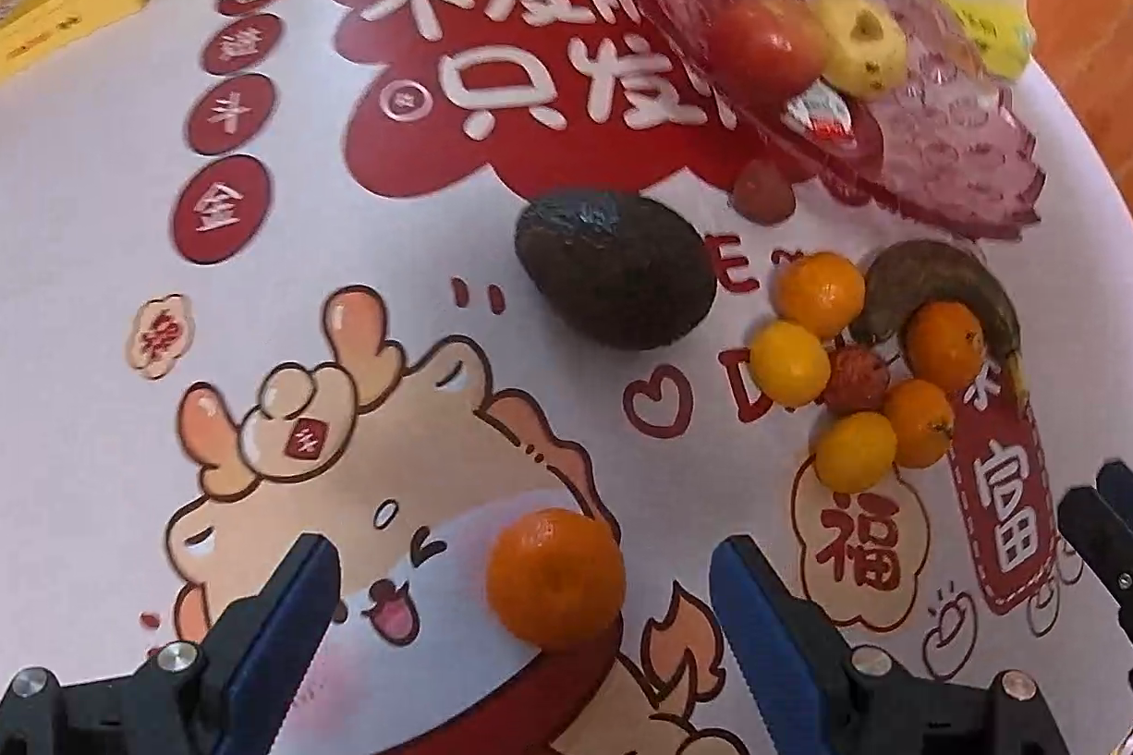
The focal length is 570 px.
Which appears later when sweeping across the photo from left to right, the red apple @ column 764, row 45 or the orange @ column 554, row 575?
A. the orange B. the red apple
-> B.
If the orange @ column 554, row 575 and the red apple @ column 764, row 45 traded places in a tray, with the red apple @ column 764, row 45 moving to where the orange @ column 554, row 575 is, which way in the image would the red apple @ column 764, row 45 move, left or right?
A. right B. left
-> B.
